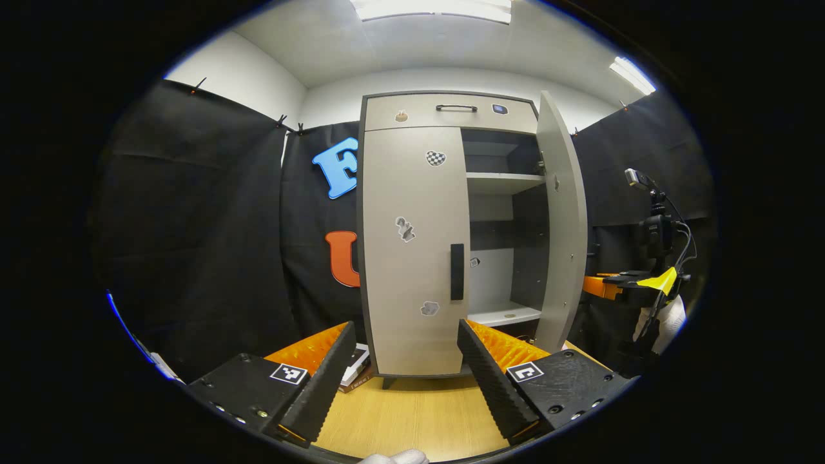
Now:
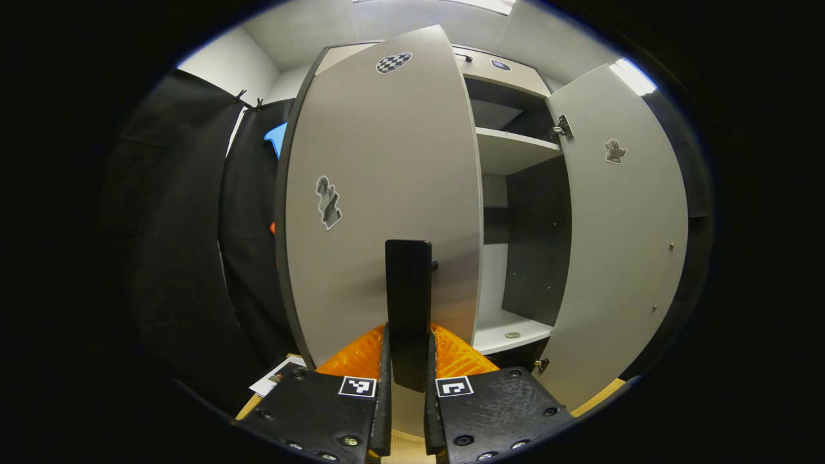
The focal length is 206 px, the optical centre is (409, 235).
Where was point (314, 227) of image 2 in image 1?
[398, 244]
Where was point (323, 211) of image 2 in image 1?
[402, 234]
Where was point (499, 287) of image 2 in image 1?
[504, 278]
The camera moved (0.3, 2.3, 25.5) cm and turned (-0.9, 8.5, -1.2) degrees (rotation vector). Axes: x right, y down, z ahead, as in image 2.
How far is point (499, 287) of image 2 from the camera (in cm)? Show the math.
Same point in image 1: (504, 278)
Lens distortion: too large to triangulate
Estimated depth ≈ 53.4 cm
